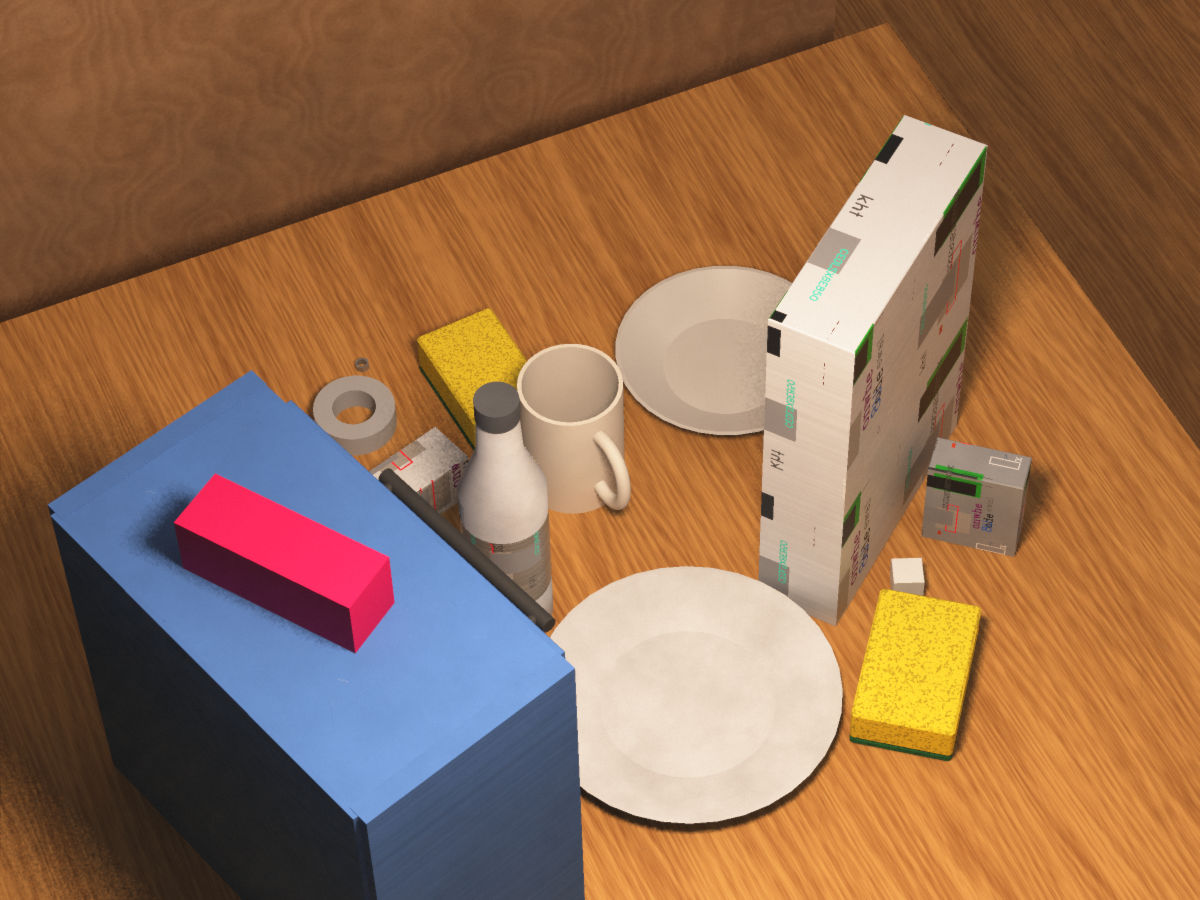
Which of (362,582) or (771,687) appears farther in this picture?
(771,687)

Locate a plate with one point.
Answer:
(698, 693)

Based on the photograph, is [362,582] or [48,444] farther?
[48,444]

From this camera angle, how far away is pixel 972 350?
2.38 metres

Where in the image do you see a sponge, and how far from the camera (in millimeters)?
[915,674], 2160 millimeters

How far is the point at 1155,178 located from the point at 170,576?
182.0 cm

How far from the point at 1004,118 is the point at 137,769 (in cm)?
170.2

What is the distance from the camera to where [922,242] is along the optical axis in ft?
6.72

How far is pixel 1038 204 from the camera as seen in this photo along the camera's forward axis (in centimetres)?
345.7

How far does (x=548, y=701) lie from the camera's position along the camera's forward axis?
1873 millimetres

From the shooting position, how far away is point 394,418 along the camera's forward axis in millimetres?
2333

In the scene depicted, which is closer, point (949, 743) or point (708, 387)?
point (949, 743)

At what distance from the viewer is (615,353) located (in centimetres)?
238.4

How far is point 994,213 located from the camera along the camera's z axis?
8.086ft

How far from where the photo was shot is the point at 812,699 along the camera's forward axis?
2.17 m

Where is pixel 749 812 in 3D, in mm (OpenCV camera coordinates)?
(99, 239, 2114)

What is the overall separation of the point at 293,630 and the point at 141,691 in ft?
0.54

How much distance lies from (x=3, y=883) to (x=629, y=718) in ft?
1.42

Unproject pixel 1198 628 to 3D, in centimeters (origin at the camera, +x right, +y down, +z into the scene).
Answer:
(41.5, 12.4, 222.1)
